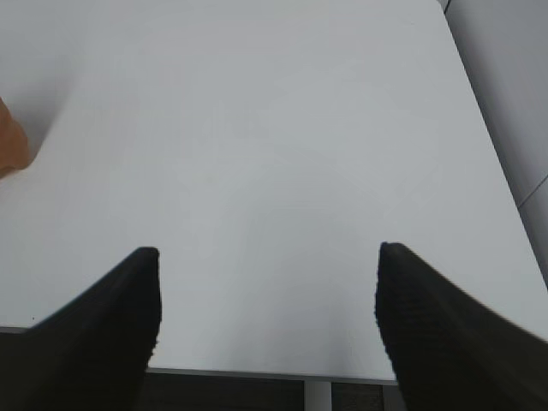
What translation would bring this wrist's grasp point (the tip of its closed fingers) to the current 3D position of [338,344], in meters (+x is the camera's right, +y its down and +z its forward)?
(0.053, 0.103, 0.228)

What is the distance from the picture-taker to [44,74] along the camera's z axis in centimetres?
52.1

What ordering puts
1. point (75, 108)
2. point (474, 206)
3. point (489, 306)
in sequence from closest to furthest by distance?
point (489, 306) → point (474, 206) → point (75, 108)

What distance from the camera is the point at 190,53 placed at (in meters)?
0.56

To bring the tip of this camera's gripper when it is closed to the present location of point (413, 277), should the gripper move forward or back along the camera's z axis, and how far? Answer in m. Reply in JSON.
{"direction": "back", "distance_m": 0.024}

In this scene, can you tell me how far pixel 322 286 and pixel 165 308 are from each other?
0.14 m

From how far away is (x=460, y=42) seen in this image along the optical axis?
0.66 meters

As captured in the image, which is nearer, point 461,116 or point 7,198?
point 7,198

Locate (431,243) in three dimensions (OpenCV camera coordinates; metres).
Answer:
(0.152, 0.052, 0.412)

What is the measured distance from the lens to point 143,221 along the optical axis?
406mm

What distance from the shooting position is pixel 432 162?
475 millimetres

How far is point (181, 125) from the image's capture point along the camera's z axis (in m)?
0.49

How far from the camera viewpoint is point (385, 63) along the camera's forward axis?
0.58 m

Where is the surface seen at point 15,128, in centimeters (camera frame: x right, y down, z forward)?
(-24.3, -5.8, 39.6)

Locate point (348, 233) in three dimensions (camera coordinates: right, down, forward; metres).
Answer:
(0.071, 0.043, 0.413)

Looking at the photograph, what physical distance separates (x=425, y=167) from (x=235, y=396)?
0.78m

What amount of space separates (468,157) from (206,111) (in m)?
0.31

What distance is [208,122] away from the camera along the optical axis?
0.49 meters

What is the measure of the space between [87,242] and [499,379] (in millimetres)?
388

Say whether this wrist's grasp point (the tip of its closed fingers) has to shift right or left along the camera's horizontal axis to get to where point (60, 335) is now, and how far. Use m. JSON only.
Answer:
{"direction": "left", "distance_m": 0.038}

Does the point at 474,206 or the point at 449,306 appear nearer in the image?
the point at 449,306

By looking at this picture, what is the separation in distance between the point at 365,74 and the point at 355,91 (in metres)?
0.04

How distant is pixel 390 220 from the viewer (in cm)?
42.4

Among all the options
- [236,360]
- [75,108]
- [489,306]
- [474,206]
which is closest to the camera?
[236,360]

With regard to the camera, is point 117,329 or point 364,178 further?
point 364,178

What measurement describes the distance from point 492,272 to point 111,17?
0.58m

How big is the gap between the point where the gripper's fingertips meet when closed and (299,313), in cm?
25.5
